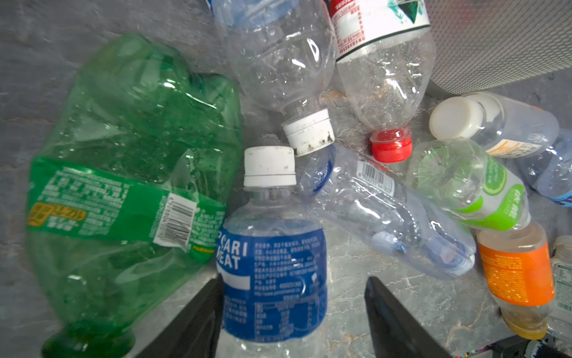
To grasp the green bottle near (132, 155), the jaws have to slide left.
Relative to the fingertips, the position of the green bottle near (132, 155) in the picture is higher.
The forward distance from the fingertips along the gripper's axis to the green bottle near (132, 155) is 34 mm.
